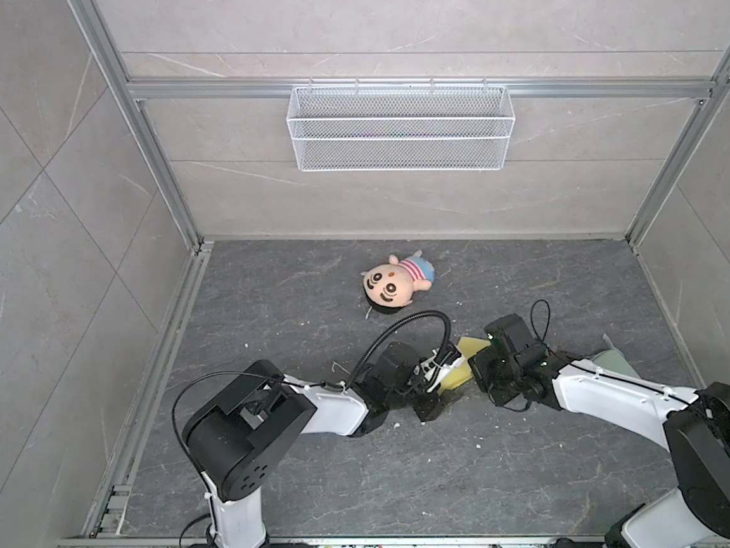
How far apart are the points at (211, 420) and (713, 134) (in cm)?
112.0
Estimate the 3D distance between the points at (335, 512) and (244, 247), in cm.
70.2
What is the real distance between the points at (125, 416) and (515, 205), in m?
1.02
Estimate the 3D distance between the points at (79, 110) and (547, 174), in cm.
98.2
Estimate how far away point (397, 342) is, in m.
0.76
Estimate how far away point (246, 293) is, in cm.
111.7
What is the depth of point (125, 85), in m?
0.92
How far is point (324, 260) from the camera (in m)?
1.19
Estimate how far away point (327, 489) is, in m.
0.83
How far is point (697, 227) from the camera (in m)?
1.04
